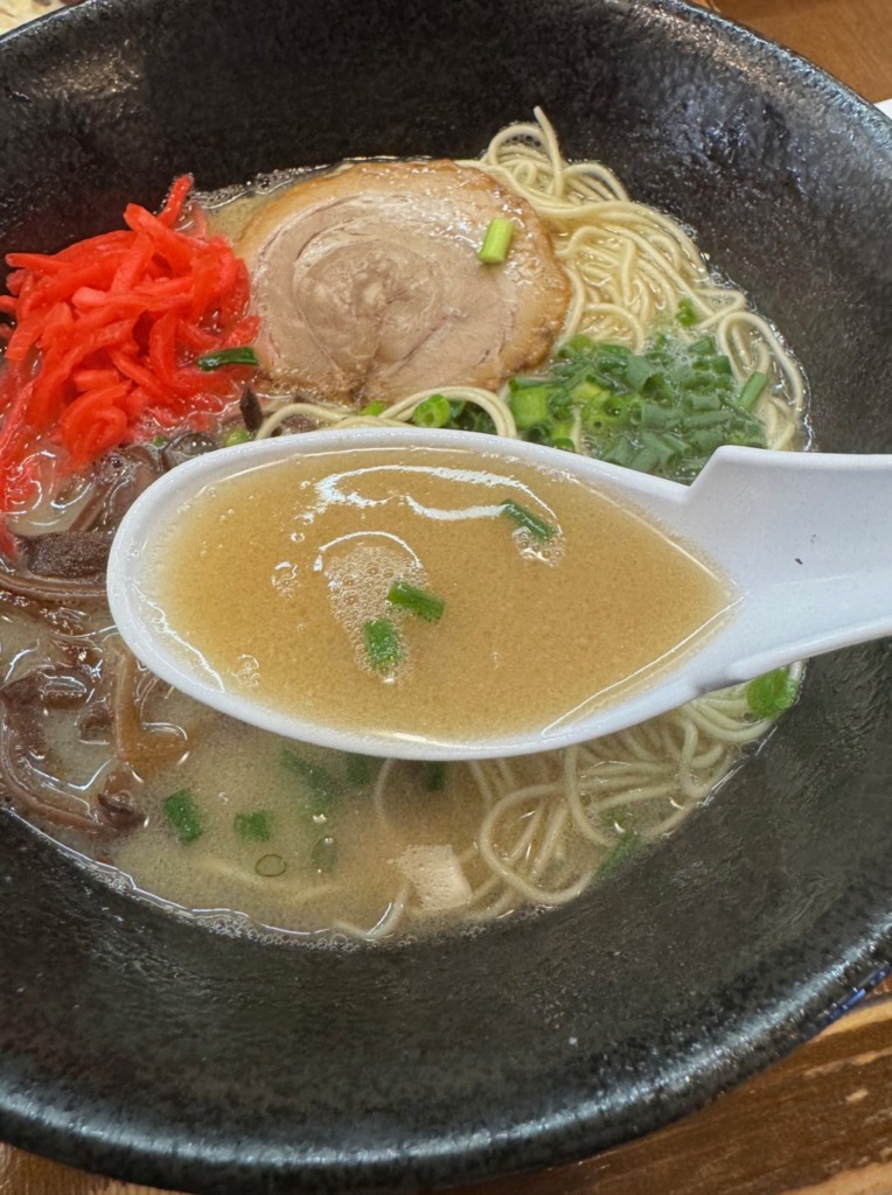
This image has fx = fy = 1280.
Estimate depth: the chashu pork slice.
Approx. 0.281 m.
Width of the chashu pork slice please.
Approx. 0.070 m.
